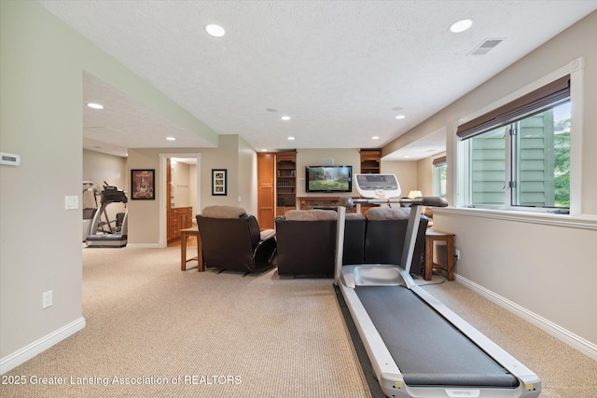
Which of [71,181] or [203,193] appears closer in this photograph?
[71,181]

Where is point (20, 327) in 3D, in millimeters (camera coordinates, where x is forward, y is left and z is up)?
(1646, 1834, -848)

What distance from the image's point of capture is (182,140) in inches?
191

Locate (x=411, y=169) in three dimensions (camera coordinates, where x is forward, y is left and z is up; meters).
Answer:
(7.64, -3.47, 0.91)

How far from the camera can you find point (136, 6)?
70.8 inches

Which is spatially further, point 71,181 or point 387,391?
point 71,181

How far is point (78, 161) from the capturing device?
207 cm

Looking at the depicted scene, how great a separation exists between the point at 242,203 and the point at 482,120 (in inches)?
182

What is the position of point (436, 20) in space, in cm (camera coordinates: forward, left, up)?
(192, -106, 138)

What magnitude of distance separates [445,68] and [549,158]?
1330 mm

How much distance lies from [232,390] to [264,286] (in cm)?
171

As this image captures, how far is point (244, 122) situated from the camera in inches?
182

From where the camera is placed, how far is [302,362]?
168 cm

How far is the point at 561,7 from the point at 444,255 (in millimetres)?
2871

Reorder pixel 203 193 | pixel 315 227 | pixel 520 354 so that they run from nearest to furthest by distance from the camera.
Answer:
pixel 520 354, pixel 315 227, pixel 203 193

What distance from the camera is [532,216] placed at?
7.32 ft

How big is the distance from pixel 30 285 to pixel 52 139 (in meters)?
1.04

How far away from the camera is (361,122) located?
464 cm

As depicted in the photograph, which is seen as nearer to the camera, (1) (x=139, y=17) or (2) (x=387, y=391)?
(2) (x=387, y=391)

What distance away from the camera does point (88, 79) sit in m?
2.35

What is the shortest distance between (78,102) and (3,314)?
1.61m

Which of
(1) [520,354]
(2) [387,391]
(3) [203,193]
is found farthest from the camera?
(3) [203,193]

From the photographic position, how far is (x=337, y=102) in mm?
3637
